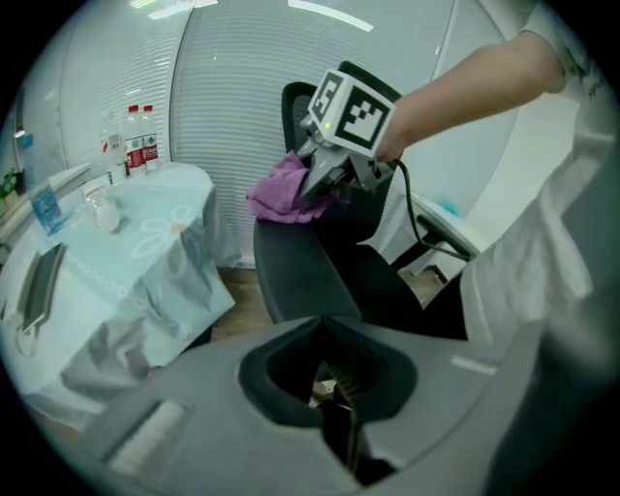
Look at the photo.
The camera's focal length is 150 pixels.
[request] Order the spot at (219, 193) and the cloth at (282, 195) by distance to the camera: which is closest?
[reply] The cloth at (282, 195).
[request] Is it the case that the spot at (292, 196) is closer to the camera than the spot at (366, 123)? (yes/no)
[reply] No.
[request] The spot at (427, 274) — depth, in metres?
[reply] 1.557 m.
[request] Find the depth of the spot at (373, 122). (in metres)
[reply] 0.109 m.
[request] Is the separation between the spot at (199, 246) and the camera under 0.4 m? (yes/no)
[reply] Yes.
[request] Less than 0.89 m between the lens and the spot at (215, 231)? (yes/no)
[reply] Yes.
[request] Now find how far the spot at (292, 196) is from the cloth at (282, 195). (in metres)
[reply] 0.014 m.
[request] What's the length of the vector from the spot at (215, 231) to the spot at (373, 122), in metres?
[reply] 0.459 m.
